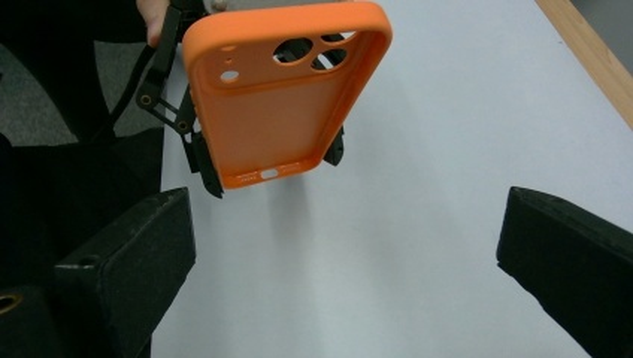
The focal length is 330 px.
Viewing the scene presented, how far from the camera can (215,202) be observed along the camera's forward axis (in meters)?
0.274

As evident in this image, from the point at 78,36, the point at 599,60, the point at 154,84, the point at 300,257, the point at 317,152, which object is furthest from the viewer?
the point at 599,60

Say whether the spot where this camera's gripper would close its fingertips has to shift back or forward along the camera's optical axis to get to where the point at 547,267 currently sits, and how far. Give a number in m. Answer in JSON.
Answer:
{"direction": "back", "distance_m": 0.037}

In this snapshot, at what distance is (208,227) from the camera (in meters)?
0.262

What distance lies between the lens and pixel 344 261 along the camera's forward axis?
0.261m

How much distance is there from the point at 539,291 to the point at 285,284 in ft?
0.637

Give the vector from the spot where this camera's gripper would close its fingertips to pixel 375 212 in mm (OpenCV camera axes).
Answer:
(43, 23, 173)

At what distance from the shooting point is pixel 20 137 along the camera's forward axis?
3.226 feet

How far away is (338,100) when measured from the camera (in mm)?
171

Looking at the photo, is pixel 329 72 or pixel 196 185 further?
pixel 196 185

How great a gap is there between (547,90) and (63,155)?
56.4 cm

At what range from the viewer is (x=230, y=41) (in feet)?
0.325

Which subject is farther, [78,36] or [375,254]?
[78,36]

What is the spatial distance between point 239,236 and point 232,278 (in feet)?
0.108

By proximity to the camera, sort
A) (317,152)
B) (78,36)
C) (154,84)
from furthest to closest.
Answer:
(78,36)
(317,152)
(154,84)

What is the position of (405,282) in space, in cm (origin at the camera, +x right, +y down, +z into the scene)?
(7.1, 8.3, 25.8)

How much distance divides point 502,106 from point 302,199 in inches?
10.05

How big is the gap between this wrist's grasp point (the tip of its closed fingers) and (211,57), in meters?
0.068

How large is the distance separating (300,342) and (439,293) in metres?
0.115

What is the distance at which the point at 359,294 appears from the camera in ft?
0.821

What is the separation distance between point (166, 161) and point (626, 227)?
42.9 cm

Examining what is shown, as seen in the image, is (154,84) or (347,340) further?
(347,340)

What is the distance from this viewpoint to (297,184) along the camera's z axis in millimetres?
290

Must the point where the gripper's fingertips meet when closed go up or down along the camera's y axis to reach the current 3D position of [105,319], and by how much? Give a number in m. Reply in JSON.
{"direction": "down", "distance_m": 0.018}

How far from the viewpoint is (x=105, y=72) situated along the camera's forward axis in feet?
3.786

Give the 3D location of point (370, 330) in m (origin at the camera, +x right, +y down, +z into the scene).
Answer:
(0.041, 0.112, 0.239)

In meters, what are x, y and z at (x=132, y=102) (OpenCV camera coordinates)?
(-0.645, -0.269, 1.133)
